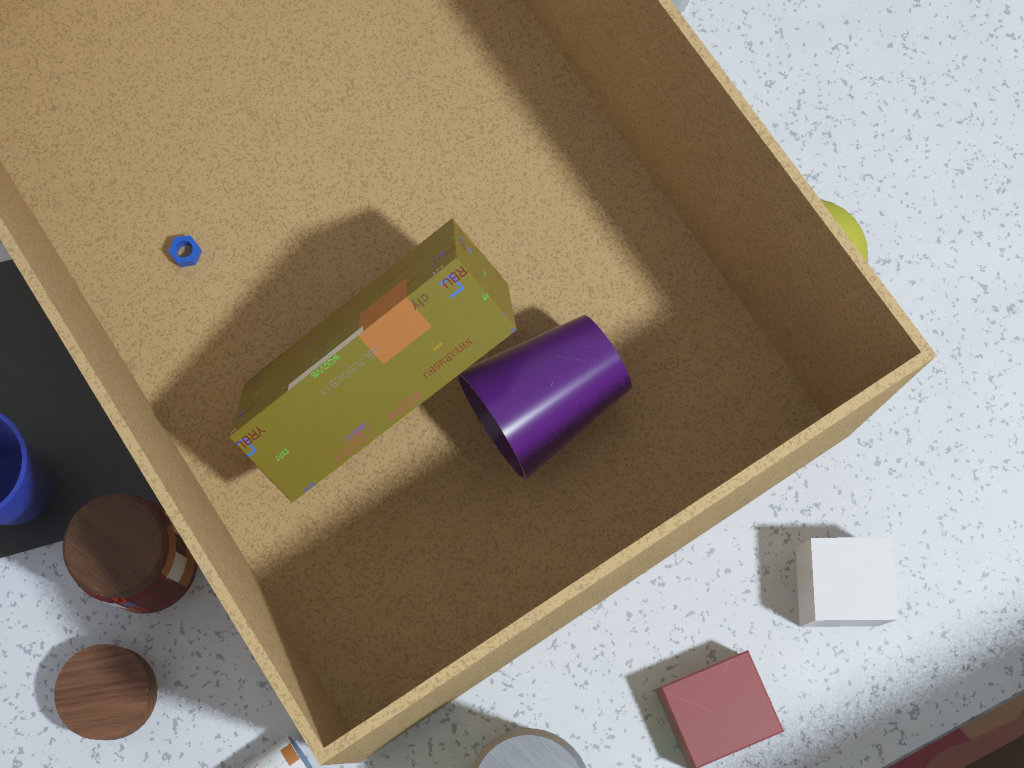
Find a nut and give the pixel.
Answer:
[181,243]

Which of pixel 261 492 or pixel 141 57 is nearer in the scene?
pixel 261 492

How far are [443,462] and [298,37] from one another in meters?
0.339

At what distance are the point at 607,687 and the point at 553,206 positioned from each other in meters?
0.342

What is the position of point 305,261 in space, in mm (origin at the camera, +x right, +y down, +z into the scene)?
(-147, -87, 1062)

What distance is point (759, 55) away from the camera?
3.629 feet

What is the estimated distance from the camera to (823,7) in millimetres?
1116

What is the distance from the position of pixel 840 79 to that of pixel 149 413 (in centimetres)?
55.4

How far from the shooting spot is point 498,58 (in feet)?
3.613

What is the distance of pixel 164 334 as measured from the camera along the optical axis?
3.441ft

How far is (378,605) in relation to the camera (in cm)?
100.4

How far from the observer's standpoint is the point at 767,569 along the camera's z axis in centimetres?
101.4

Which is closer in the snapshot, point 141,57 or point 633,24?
point 633,24

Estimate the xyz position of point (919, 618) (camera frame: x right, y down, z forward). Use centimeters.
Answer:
(27.6, 15.9, 100.7)

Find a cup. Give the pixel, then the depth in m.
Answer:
(545, 391), 0.958 m

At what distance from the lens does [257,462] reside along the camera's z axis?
0.934 metres

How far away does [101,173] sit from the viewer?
1078 mm

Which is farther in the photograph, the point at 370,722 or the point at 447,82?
the point at 447,82

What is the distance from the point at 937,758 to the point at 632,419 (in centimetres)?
76.0
